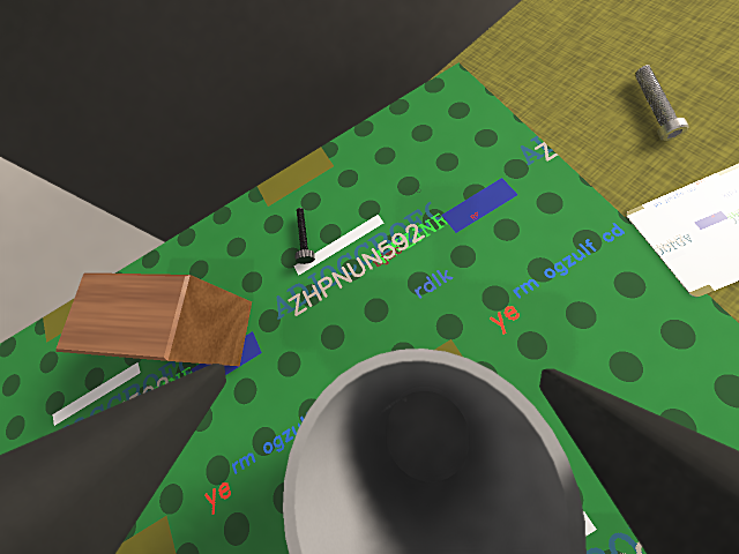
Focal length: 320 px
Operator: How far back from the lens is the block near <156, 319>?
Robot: Around 14.4 centimetres.
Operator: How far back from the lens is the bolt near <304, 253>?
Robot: Around 19.3 centimetres.
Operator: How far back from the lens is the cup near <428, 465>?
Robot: Around 15.3 centimetres.
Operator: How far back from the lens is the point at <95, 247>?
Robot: Around 106.9 centimetres.
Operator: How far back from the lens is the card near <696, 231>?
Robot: Around 16.6 centimetres.
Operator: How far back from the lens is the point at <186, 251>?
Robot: Around 22.4 centimetres.
